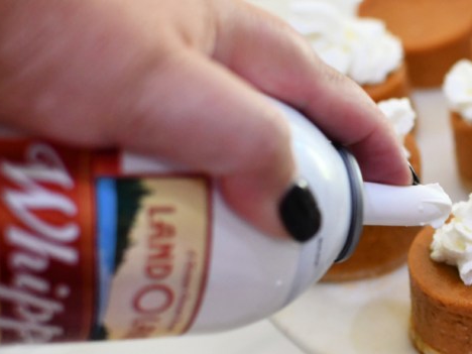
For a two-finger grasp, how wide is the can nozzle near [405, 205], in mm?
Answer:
11 mm.
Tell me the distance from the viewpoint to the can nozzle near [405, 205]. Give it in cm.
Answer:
43.2 cm.
